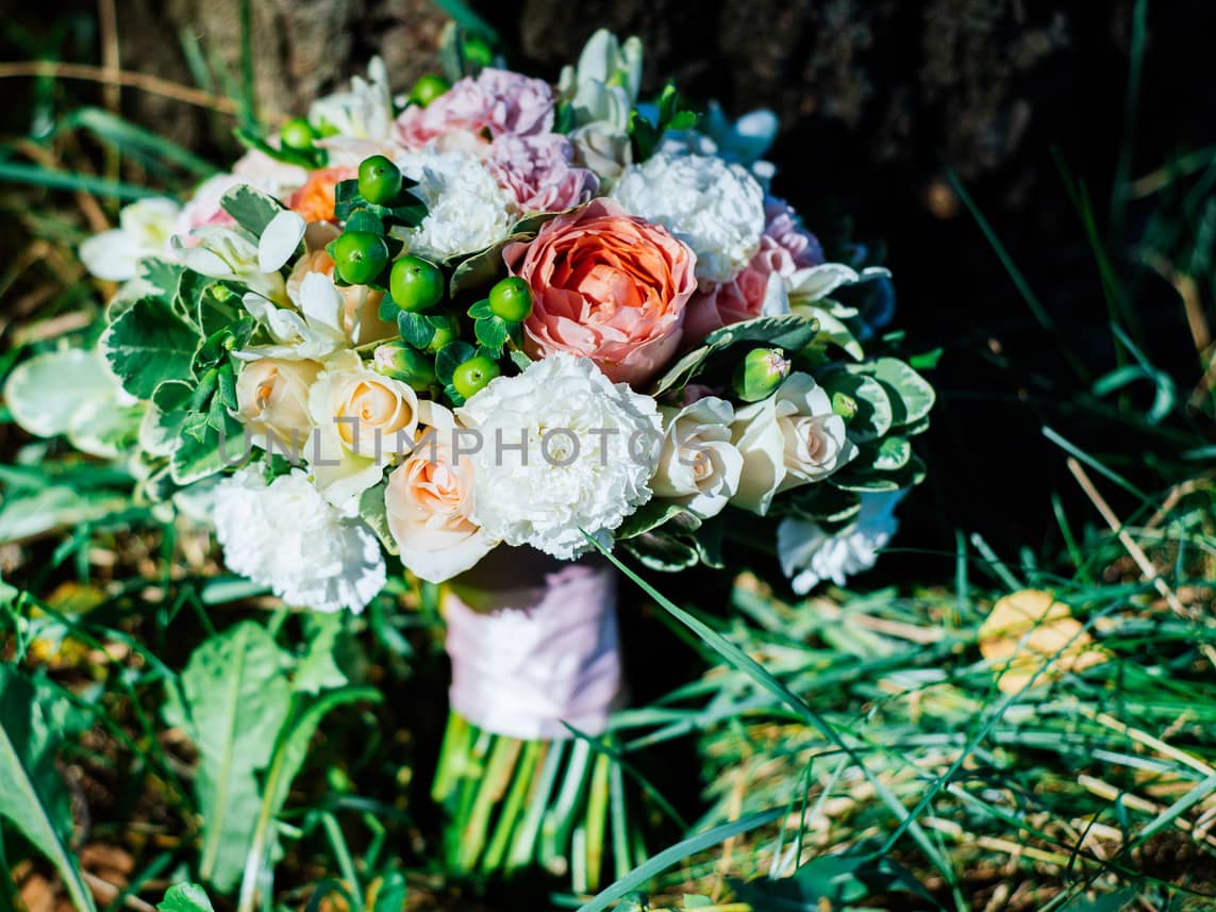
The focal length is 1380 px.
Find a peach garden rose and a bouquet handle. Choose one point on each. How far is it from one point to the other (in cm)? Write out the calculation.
Peach garden rose: at (606, 291), depth ≈ 40.2 cm
Bouquet handle: at (535, 719), depth ≈ 49.9 cm
Difference across the image ≈ 14.5 cm
Depth difference = 49.9 - 40.2 = 9.7 cm
Distance = √(difference across the image² + depth difference²) = √(14.5² + 9.7²) = 17.4 cm
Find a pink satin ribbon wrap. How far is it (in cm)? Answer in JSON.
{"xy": [535, 646], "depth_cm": 48.8}
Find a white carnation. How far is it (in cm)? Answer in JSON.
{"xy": [561, 456], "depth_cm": 39.1}
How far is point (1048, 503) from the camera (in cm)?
59.9
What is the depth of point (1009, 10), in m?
0.58
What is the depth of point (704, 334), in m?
0.43
